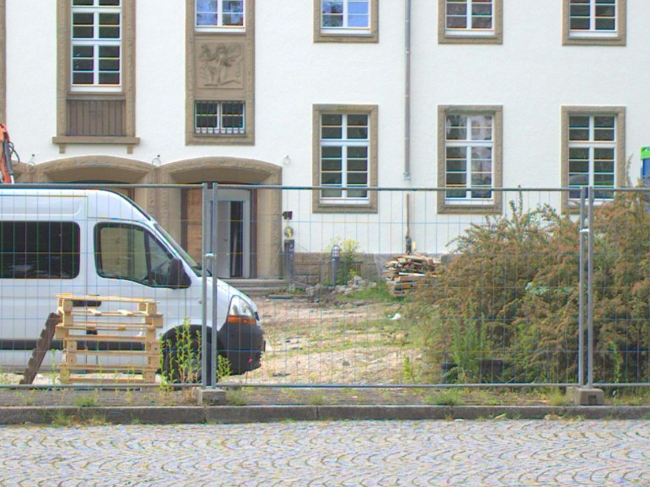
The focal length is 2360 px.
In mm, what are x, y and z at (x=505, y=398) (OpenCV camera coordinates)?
(1646, 1411, 21517)

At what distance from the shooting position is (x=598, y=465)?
15.4 metres

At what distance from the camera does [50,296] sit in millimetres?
26858

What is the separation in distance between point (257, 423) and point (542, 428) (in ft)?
8.87

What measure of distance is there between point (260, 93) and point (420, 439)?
1527 inches

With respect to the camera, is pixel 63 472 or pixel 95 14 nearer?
pixel 63 472

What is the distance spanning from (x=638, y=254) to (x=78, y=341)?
6.94 meters

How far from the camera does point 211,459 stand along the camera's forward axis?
16.0 meters

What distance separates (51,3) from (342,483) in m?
41.9

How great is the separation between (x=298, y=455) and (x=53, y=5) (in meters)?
40.2

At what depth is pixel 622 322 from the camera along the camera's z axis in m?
22.7

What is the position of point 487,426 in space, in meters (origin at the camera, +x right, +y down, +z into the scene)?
(1.34, 1.49, 19.33)

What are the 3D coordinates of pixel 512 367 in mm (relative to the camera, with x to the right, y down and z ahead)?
(1841, 1210, 23138)

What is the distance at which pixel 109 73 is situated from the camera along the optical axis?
5566 cm

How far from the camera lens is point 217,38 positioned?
5548cm

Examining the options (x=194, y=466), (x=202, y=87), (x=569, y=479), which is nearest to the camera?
(x=569, y=479)

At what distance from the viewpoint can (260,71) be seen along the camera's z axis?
5555 cm

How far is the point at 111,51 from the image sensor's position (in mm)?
55603

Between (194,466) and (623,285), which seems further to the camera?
(623,285)

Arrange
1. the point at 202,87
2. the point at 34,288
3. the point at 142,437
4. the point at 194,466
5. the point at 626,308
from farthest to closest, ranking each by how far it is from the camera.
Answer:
the point at 202,87
the point at 34,288
the point at 626,308
the point at 142,437
the point at 194,466

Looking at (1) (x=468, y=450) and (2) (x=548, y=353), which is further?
(2) (x=548, y=353)

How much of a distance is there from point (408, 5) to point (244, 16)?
390 cm

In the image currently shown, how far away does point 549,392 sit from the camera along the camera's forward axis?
2227 centimetres
